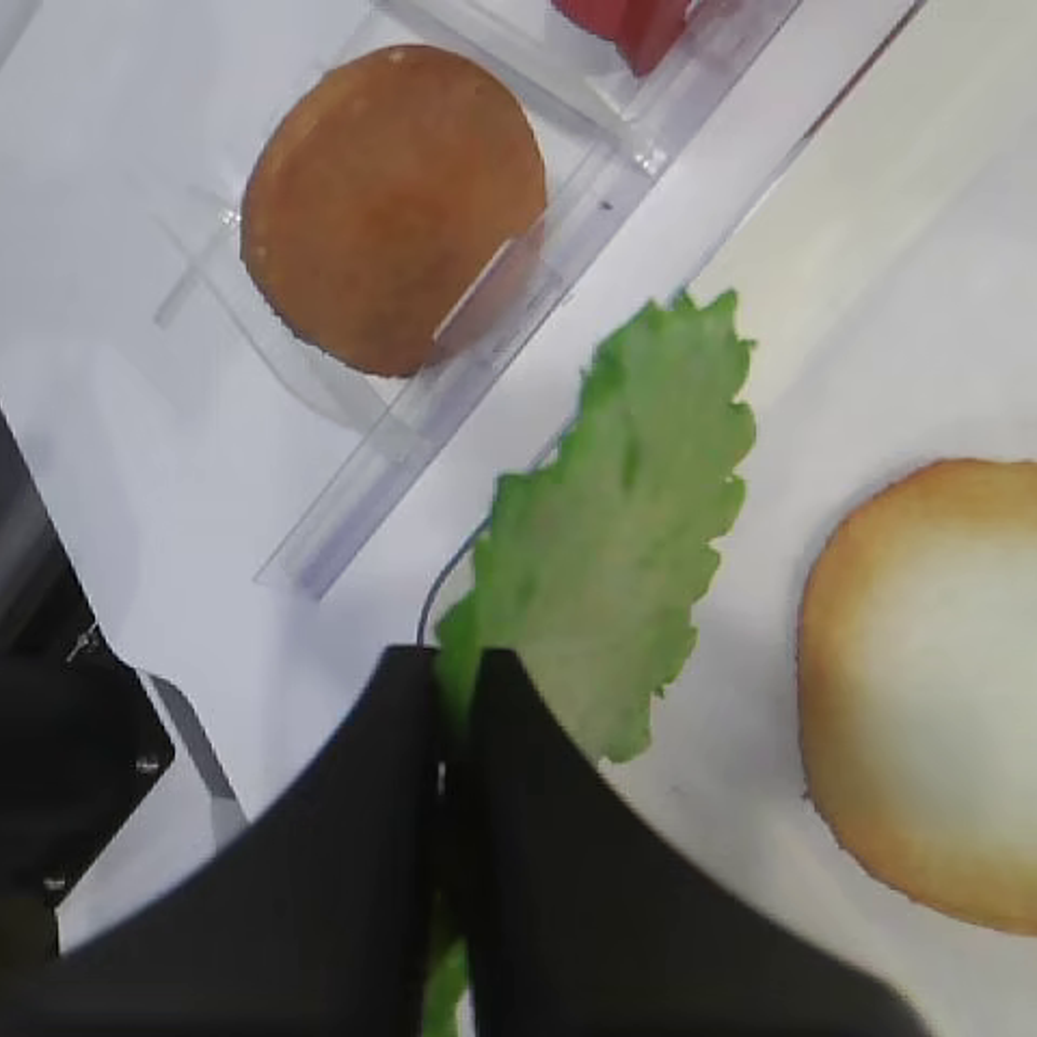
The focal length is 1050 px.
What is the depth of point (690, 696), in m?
0.276
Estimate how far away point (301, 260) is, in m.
0.295
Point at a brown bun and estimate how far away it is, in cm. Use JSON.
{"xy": [394, 182], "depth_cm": 29.7}
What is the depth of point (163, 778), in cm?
42.9
